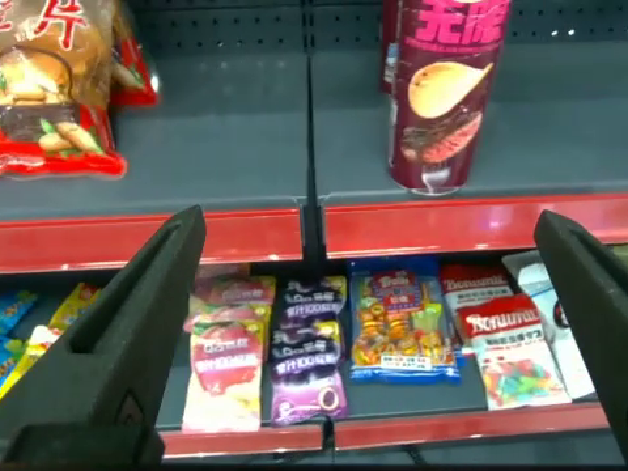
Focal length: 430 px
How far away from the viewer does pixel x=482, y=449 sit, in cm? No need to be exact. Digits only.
88
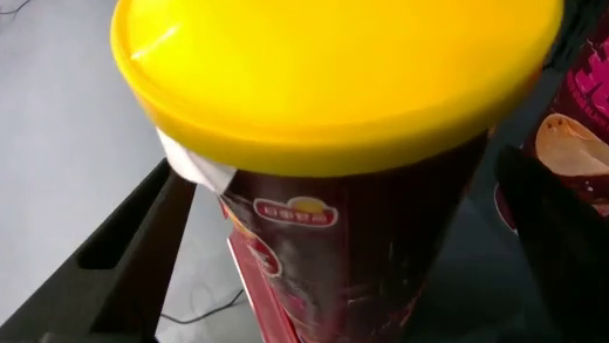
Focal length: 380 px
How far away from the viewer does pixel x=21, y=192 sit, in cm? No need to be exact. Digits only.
144
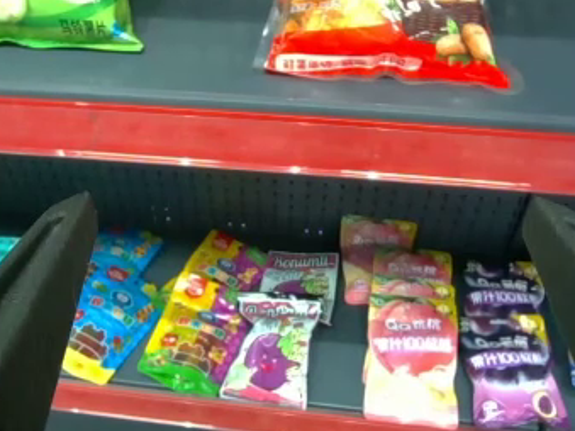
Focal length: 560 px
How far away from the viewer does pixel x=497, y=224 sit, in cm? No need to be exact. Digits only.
80
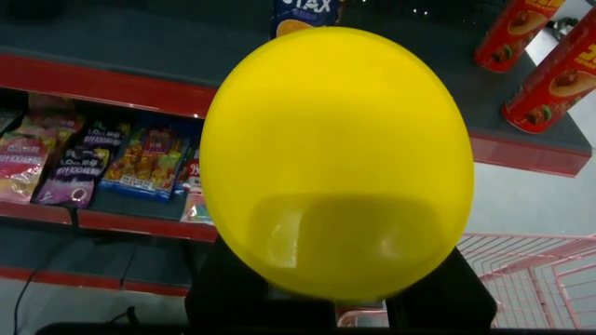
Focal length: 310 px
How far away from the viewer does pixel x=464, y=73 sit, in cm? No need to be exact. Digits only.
50
